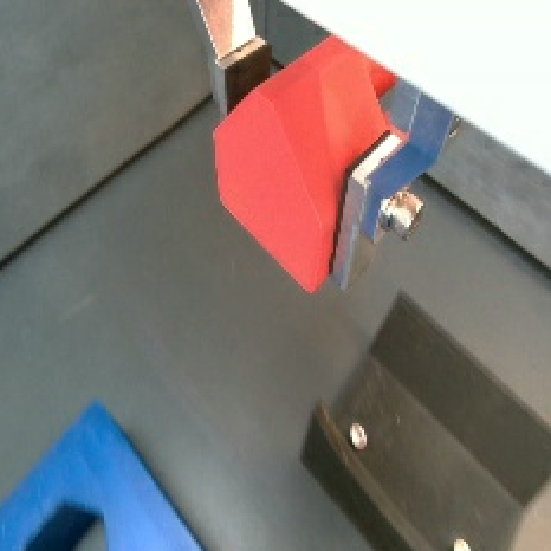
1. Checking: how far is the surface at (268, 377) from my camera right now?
26.7 cm
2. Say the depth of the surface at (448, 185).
33.6 cm
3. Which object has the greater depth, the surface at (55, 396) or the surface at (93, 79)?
The surface at (93, 79)
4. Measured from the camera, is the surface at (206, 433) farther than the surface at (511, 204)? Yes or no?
No
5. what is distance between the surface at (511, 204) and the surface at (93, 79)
36.9 cm
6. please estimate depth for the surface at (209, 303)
29.1 cm
